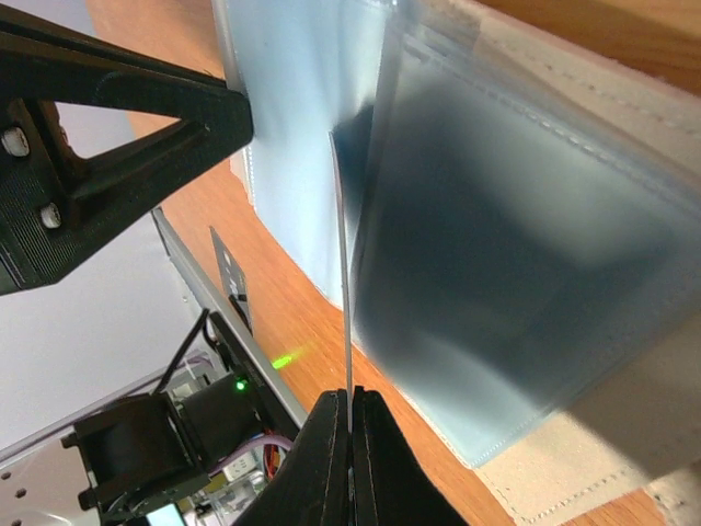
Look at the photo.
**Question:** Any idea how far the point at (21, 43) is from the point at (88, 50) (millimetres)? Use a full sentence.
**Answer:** The estimated distance from the point at (88, 50) to the point at (21, 43) is 24 mm.

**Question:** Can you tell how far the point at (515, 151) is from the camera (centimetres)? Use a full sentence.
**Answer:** From the viewpoint of this photo, the point at (515, 151) is 6.3 cm away.

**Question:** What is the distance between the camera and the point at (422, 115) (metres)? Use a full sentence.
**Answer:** From where the picture was taken, the point at (422, 115) is about 0.075 m away.

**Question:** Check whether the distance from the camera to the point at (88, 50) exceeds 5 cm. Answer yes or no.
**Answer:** yes

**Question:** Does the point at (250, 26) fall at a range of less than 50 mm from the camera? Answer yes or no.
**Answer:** no

